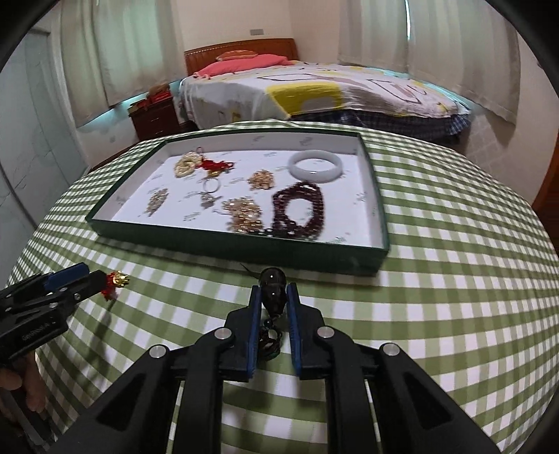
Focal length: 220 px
Query: What's the z-distance of the surface at 139,200 from the camera?
A. 63.2 centimetres
B. 40.3 centimetres
C. 25.7 centimetres
D. 99.0 centimetres
Result: C
Query: Distance of the surface at 405,249 from the lens?
A. 16.3 centimetres
B. 9.0 centimetres
Result: A
Query: How far apart are the surface at 302,148 and the surface at 300,418 in real space, point to point?
A. 30.9 centimetres
B. 19.6 centimetres
Result: A
Query: What distance is the surface at 330,187 from the camera at?
A. 22.7 centimetres
B. 3.1 centimetres
C. 11.7 centimetres
D. 6.1 centimetres
Result: A
Query: I need to know: is the surface at 284,271 nearer the camera than the surface at 116,160 is?
A. Yes
B. No
Result: A
Query: How far away from the viewer does the surface at 302,148 sit?
A. 41.3 centimetres
B. 59.1 centimetres
C. 84.4 centimetres
D. 28.9 centimetres
Result: D
